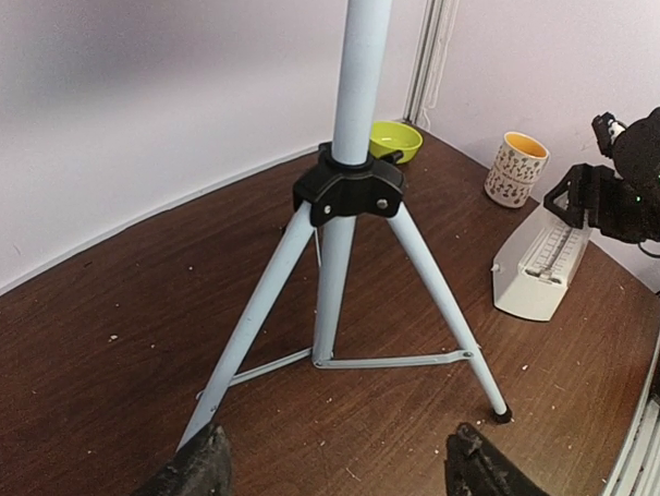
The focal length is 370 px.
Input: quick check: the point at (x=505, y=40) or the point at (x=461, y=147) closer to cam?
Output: point at (x=505, y=40)
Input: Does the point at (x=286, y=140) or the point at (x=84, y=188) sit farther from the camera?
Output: point at (x=286, y=140)
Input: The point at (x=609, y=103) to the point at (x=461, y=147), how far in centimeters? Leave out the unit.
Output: 37.8
